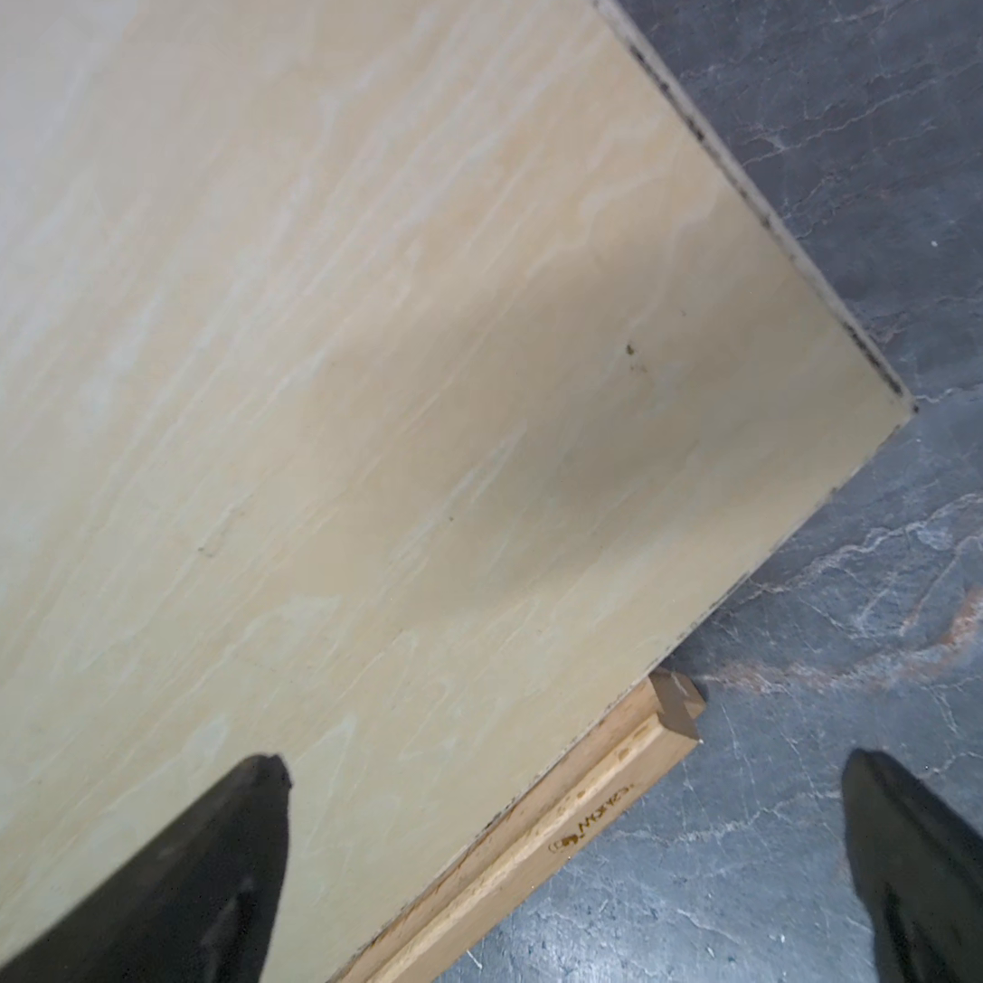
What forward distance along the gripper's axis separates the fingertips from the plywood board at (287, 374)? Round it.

~2 in

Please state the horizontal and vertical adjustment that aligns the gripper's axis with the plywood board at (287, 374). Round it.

Left 2 in; up 2 in

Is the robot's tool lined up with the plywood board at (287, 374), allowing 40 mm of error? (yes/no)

No

